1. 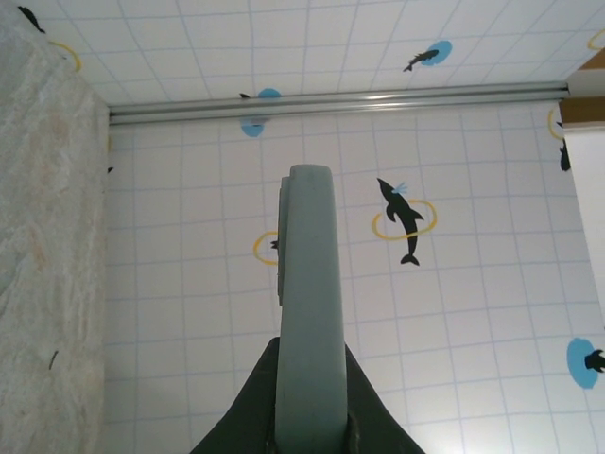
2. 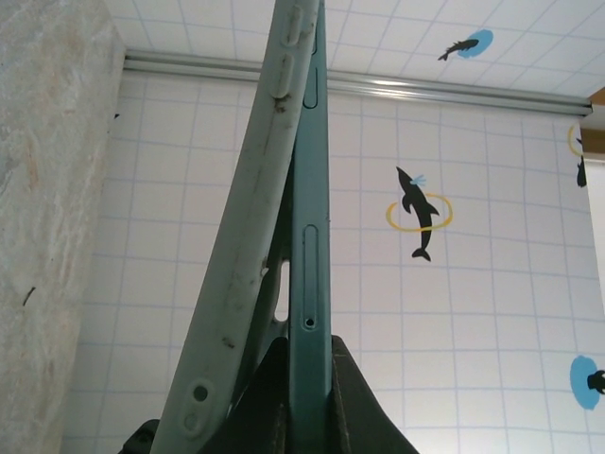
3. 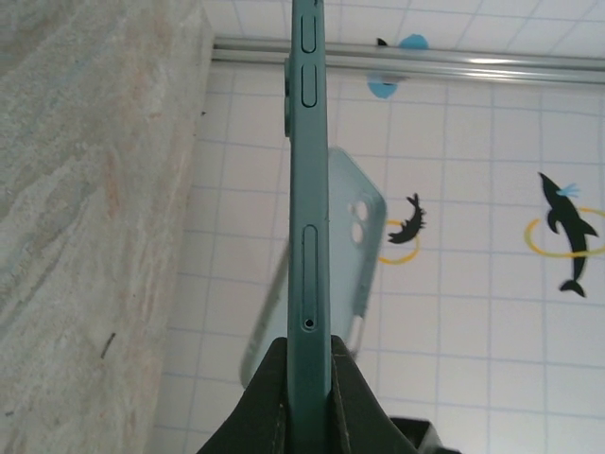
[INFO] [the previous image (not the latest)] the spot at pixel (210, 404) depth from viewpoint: 69 millimetres.
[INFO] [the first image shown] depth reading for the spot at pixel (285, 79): 700 millimetres.
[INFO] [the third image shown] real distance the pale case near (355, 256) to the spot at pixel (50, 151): 213 millimetres.
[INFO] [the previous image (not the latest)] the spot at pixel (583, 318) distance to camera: 719 millimetres.
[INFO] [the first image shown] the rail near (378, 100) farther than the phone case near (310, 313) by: 699 millimetres.
